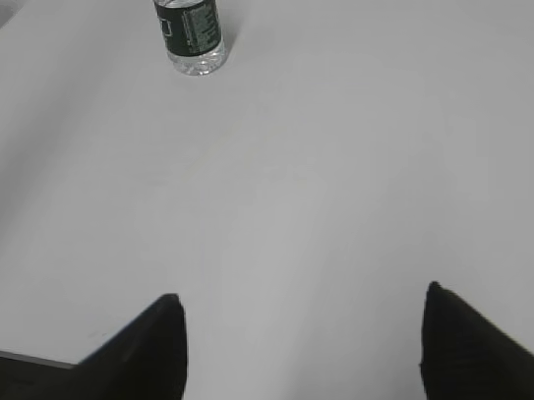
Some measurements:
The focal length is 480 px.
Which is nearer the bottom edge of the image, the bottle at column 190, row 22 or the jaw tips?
The jaw tips
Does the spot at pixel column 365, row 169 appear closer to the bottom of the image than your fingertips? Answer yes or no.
No
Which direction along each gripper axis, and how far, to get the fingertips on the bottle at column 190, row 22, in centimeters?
Left: 10.2 centimeters, then up: 5.1 centimeters, then forward: 40.9 centimeters
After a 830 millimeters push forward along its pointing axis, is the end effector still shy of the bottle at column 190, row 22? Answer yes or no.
No
